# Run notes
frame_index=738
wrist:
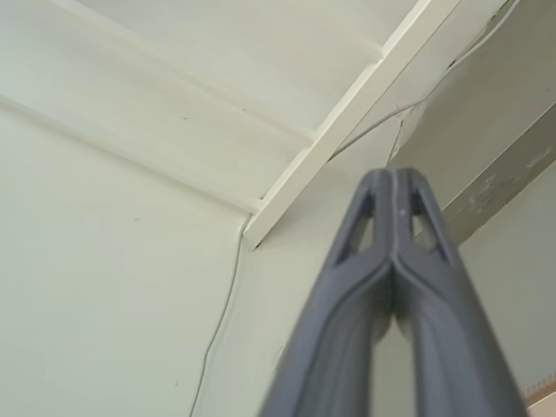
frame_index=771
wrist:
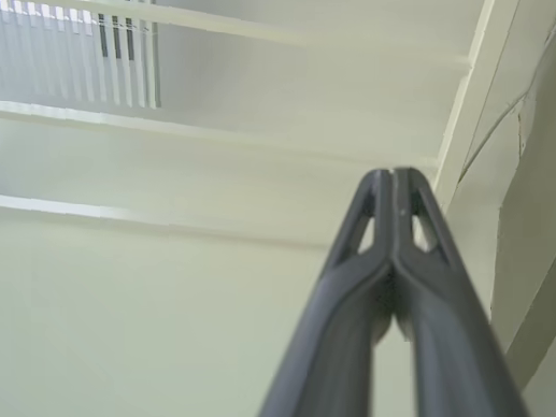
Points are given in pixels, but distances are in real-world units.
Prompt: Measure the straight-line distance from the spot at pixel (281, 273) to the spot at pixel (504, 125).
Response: 0.544 m

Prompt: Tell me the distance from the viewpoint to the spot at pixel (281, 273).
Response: 1.050 m

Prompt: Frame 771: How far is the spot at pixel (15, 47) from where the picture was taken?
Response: 0.997 m

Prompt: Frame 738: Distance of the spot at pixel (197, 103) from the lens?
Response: 1.013 m

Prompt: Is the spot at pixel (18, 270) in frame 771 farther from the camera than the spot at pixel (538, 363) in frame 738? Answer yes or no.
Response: yes

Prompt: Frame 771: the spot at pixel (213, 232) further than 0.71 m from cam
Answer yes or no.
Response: yes

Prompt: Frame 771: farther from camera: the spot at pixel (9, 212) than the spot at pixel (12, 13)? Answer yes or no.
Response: yes

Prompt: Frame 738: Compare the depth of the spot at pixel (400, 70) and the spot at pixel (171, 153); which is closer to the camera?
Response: the spot at pixel (400, 70)

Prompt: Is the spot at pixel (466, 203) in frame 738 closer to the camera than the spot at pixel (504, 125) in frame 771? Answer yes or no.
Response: yes

